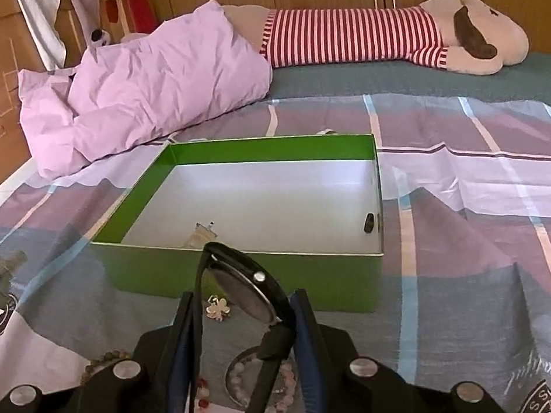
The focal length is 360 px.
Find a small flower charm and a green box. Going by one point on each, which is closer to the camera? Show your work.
Small flower charm: at (218, 308), depth ≈ 32.2 cm
Green box: at (289, 200), depth ≈ 44.5 cm
Depths: 32.2 < 44.5
Closer to the camera: small flower charm
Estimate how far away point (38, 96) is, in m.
0.646
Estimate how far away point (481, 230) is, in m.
0.337
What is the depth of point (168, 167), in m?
0.482
